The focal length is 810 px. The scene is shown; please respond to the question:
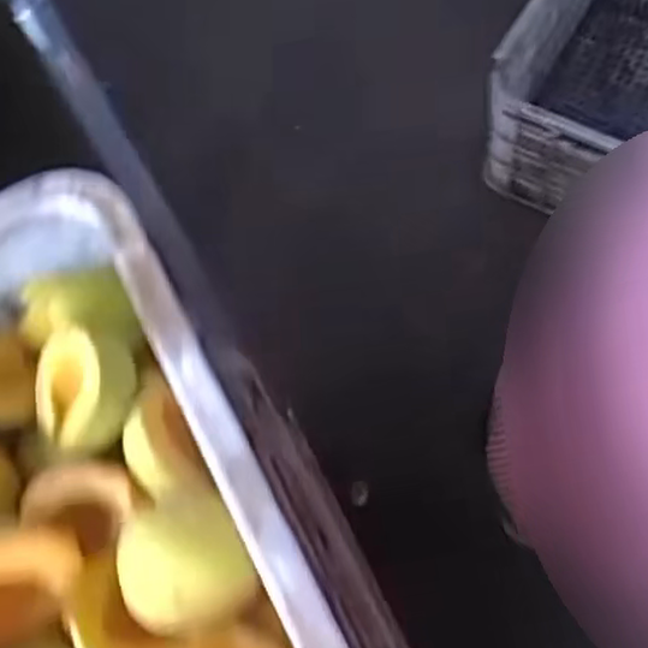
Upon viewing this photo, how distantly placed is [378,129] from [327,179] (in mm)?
164

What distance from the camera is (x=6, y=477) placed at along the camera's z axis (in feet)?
1.35

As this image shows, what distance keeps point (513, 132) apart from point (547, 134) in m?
0.08

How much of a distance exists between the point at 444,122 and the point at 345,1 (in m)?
0.35

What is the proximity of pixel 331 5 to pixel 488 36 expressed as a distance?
13.48 inches

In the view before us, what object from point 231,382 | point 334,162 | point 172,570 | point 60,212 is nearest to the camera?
point 172,570

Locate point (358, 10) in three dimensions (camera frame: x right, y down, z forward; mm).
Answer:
(74, -657, 1688)

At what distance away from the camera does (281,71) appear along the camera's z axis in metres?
1.72

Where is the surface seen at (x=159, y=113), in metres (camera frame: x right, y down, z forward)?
(-0.340, -0.437, 1.704)

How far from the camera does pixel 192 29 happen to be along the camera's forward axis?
64.25 inches

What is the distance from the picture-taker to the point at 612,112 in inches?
57.60

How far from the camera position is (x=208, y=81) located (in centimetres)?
170.8

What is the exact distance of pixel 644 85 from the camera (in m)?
1.46

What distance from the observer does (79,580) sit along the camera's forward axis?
0.38m

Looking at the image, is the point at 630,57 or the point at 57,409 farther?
the point at 630,57

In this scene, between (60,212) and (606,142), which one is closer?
(60,212)

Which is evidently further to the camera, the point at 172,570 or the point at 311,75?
the point at 311,75

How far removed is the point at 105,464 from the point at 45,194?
138mm

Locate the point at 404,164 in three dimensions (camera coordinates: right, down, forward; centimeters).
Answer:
(19.2, -37.9, 190.7)

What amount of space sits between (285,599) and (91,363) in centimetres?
15.3

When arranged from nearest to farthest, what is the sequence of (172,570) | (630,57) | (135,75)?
(172,570)
(630,57)
(135,75)

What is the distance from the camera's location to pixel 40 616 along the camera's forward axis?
38.8 centimetres

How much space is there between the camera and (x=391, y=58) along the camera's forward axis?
67.36 inches
